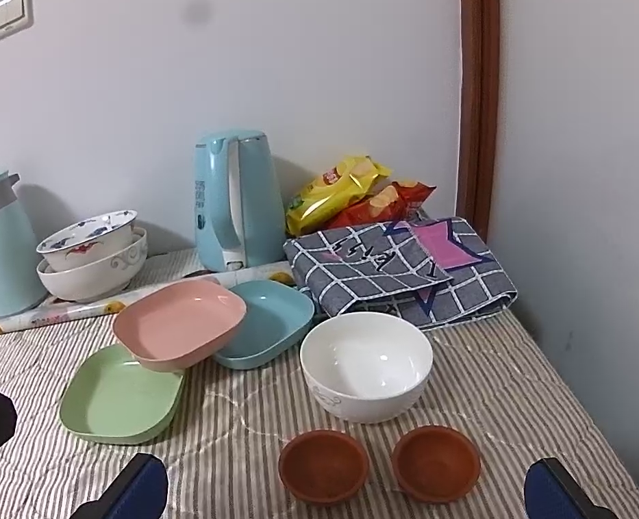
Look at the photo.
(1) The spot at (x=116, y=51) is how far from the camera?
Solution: 0.590 meters
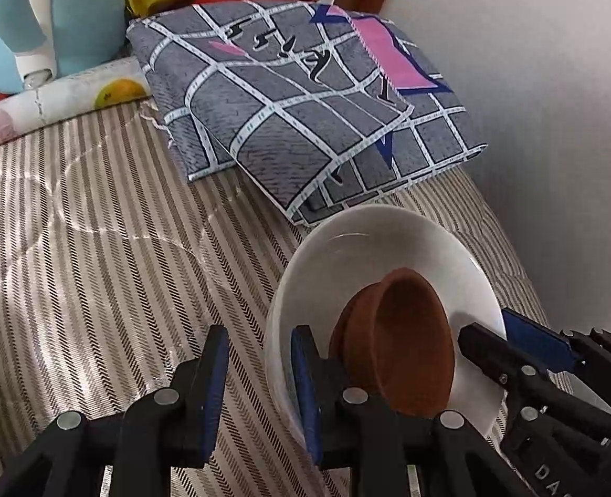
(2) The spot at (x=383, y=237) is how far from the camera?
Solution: 0.147 meters
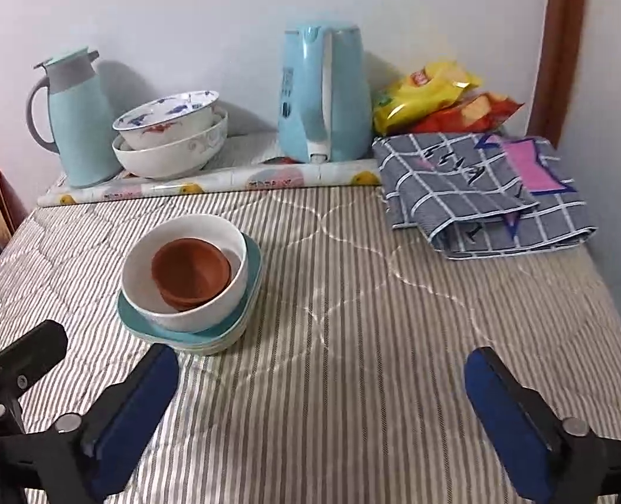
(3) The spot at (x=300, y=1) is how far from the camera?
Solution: 0.484 meters
